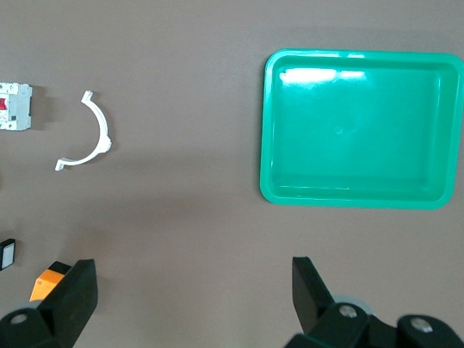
Quick check: width of the green plastic tray in cm? 33.0 centimeters
What is the distance between the camera and the green plastic tray in cm? 58.2 centimeters
